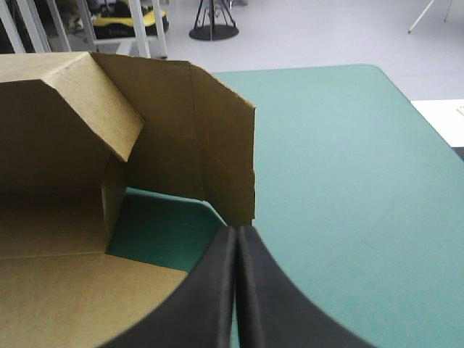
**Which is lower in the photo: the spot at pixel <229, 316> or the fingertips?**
The spot at pixel <229, 316>.

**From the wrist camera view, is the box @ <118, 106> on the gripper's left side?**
Yes.

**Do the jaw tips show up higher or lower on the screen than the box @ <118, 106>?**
Lower.

